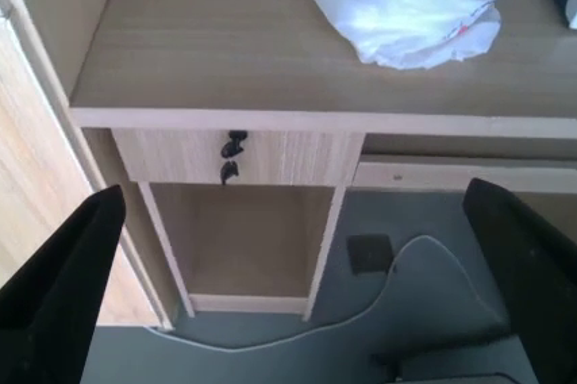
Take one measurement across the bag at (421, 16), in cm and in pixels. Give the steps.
Physical size ≈ 19.2 cm
Endpoints: (326, 16), (499, 16)
Apparent size = 499 - 326 = 173 px
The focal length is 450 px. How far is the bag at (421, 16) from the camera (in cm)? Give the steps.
Depth = focal length · physical size / apparent size = 450 · 19.2 / 173 = 49.9 cm
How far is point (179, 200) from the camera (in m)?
0.855
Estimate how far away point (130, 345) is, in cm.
107.5
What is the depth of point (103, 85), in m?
0.493
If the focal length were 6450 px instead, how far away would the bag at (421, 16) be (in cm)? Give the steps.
Depth = focal length · physical size / apparent size = 6450 · 19.2 / 173 = 715.8 cm
